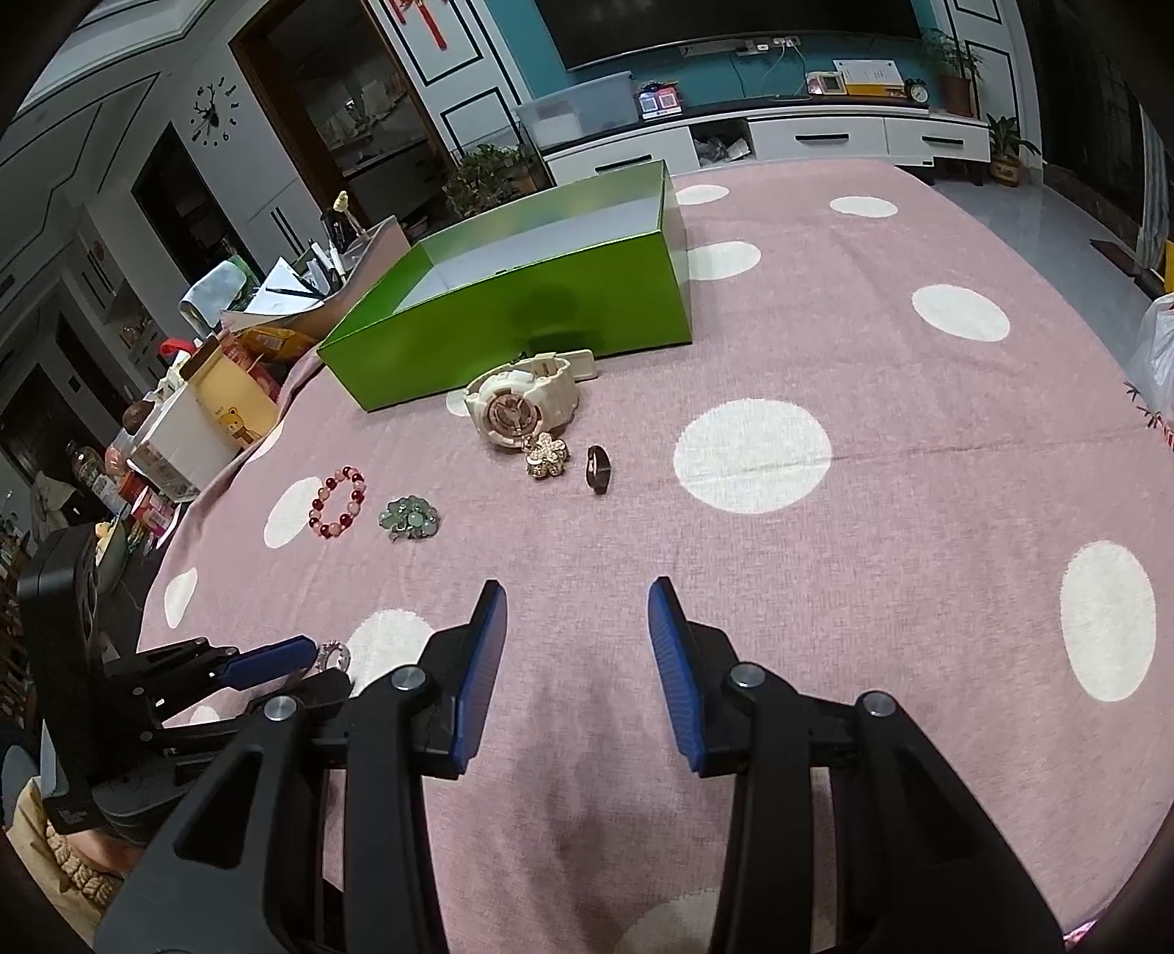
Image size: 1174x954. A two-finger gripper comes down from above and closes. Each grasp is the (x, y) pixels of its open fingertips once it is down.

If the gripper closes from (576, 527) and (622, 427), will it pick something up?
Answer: Yes

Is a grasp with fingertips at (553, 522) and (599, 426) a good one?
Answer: No

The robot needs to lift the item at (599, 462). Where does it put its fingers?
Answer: [[575, 473], [630, 473]]

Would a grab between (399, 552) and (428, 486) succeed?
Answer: Yes

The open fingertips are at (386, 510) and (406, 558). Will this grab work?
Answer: Yes

